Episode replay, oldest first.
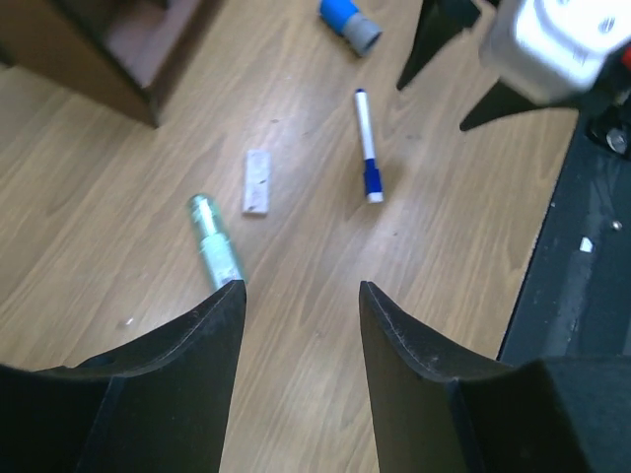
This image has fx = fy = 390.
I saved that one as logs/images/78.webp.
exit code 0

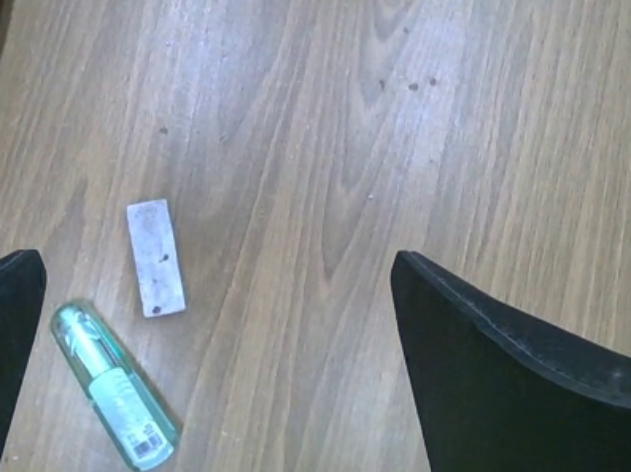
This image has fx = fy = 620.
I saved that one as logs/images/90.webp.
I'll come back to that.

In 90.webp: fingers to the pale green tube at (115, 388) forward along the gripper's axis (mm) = 32
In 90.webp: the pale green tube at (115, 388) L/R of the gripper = left
